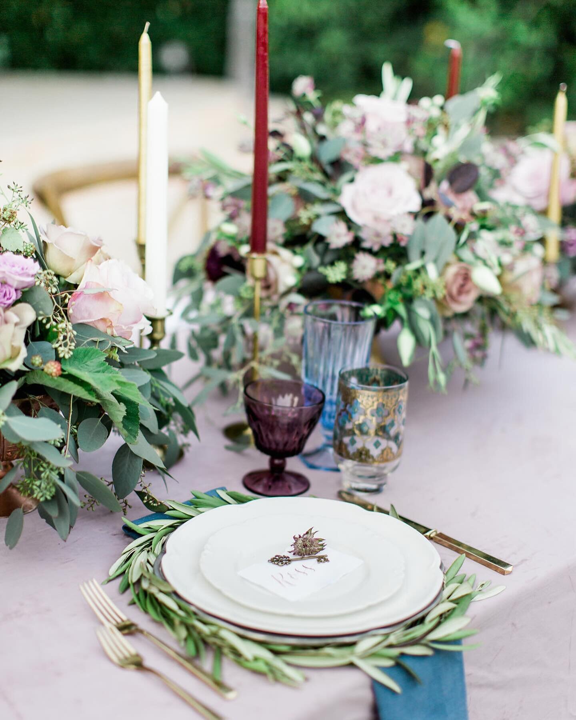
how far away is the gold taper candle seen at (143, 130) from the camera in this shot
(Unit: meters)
The depth is 1.314 m.

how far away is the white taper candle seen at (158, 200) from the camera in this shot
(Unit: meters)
The depth is 1.292 m.

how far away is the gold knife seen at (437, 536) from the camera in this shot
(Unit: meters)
The depth is 1.180 m.

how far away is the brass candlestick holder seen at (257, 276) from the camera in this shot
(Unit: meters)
The depth is 1.393 m.

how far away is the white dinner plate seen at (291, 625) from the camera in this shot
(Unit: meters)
The depth is 0.986 m.

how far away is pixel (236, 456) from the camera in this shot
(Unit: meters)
The depth is 1.395 m.

